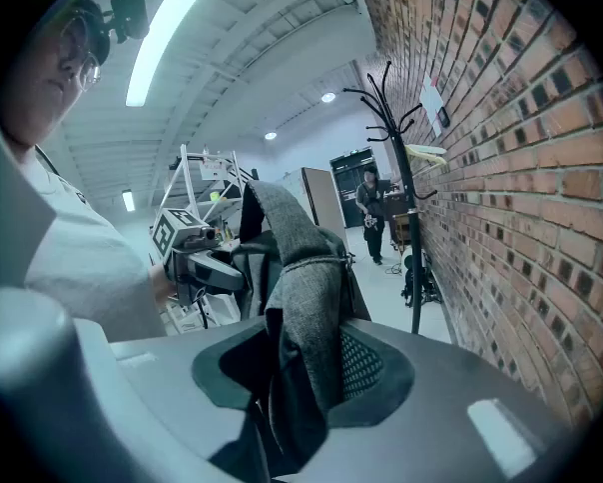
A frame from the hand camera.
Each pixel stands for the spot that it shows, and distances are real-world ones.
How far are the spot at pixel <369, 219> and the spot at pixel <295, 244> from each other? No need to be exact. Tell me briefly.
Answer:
About 249 centimetres apart.
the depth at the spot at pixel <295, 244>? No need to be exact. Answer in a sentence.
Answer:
It's about 10 centimetres away.
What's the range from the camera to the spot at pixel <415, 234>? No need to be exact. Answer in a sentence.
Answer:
The depth is 64 centimetres.
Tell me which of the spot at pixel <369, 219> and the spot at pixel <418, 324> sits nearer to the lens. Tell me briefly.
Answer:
The spot at pixel <418, 324>, by the look of it.
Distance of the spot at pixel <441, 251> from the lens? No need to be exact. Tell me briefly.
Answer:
Looks like 105 centimetres.
